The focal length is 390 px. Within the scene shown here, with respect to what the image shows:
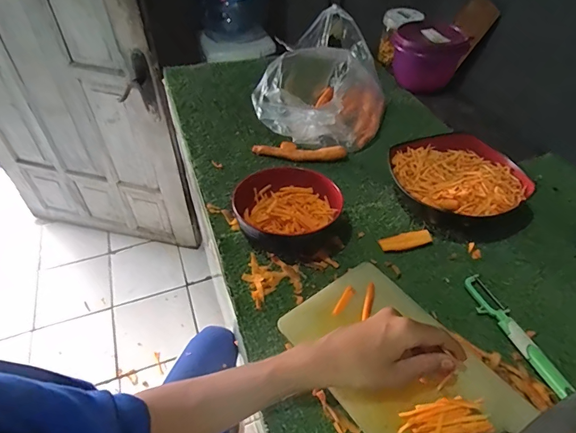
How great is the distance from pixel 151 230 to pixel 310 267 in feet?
5.06

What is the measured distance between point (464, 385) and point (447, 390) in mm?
18

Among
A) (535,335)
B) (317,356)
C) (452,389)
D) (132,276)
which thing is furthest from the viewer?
(132,276)

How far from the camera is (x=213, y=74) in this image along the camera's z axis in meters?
0.88

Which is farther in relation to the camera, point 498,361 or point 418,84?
point 418,84

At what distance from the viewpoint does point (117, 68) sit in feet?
4.25

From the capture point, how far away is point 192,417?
1.159ft

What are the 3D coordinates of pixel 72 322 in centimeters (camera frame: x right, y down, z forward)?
(-90.3, 44.2, 164.0)

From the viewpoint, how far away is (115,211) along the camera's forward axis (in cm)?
193.1

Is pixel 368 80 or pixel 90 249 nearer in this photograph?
pixel 368 80

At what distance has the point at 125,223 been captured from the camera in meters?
2.00

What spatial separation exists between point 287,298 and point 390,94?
535 millimetres

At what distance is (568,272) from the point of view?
0.51 m

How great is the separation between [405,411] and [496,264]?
0.804 ft

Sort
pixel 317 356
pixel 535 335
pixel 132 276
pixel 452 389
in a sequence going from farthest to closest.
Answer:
pixel 132 276 → pixel 535 335 → pixel 452 389 → pixel 317 356

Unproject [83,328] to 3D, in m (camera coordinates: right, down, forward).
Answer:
(-0.846, 0.464, 1.625)

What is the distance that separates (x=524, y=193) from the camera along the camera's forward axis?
1.747 ft

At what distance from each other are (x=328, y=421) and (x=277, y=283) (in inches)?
6.58

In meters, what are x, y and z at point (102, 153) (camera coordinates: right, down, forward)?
(-0.771, -0.261, 1.608)

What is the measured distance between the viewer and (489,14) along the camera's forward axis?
1462mm

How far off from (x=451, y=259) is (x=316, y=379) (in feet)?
0.91

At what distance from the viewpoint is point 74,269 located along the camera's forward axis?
1.89 m
